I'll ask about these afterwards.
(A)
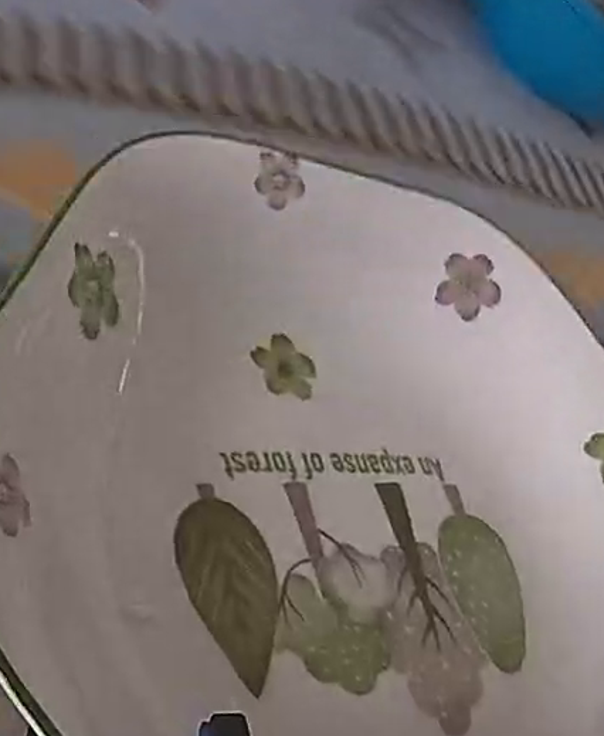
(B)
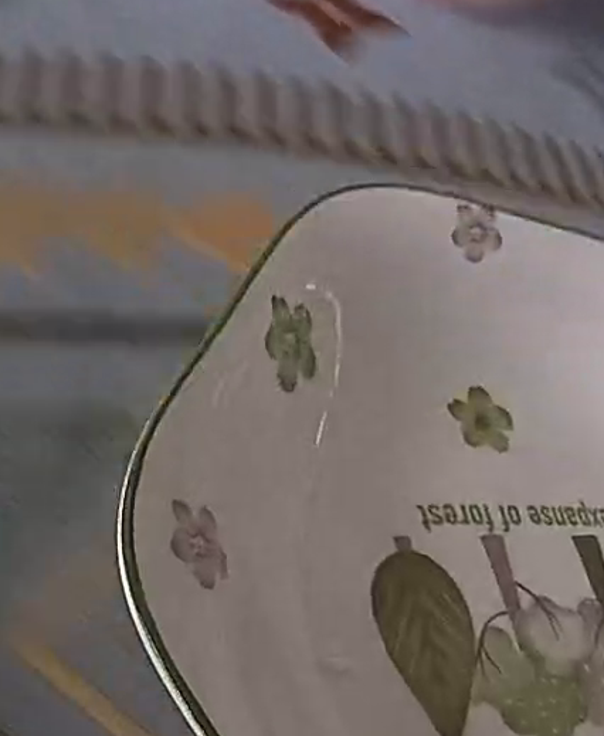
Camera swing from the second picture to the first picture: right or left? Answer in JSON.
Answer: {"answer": "right"}
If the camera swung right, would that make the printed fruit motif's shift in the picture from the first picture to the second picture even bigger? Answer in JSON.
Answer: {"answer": "no"}
